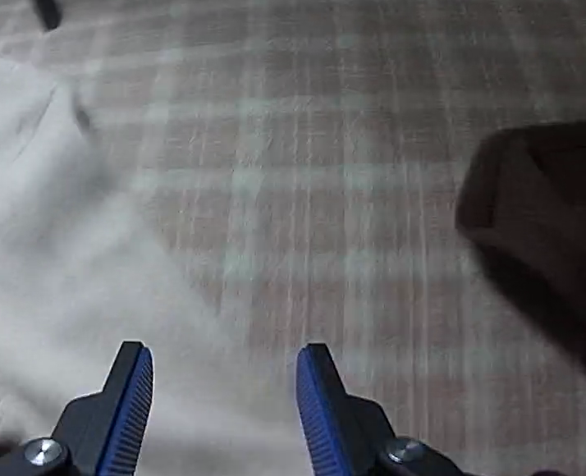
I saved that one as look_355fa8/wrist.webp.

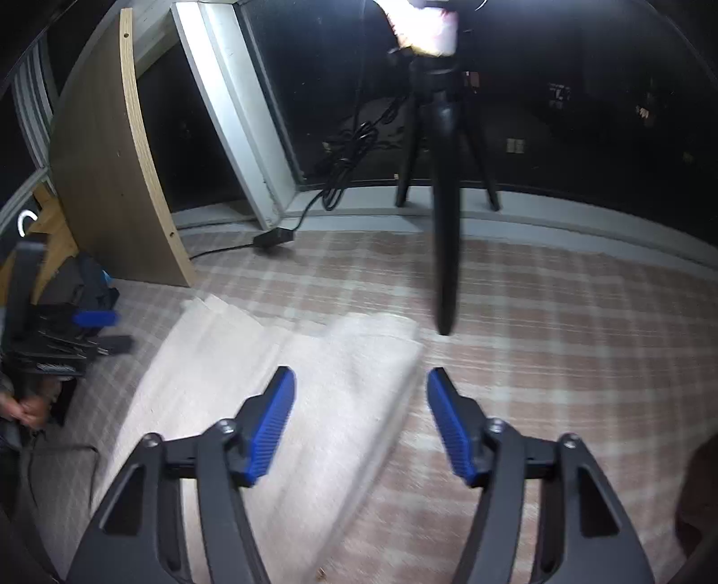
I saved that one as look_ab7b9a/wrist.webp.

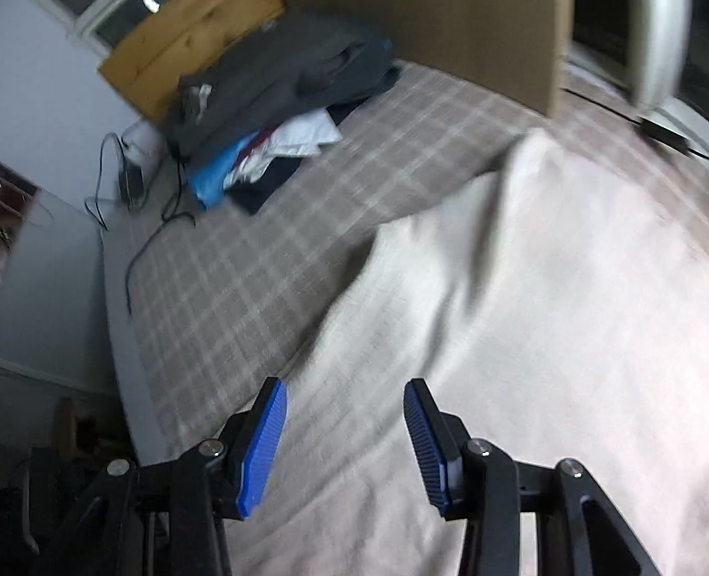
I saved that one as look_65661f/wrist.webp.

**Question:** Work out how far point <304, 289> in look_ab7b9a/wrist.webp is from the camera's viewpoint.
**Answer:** 27 cm

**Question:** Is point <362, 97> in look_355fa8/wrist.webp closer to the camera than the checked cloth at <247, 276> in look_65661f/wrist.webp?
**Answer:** yes

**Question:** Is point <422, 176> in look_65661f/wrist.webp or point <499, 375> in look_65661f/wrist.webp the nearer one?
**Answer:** point <499, 375> in look_65661f/wrist.webp

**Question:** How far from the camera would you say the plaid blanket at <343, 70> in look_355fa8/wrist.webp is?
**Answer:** 24 cm

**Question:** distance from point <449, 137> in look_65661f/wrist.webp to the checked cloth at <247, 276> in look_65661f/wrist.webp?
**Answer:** 27 cm

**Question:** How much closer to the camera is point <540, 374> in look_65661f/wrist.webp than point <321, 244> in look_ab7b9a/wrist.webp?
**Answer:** 9 cm

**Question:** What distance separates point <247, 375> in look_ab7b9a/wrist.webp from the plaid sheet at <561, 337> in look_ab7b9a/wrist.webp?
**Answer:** 26 cm

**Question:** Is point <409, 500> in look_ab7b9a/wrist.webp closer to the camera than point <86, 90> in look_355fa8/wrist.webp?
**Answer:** yes

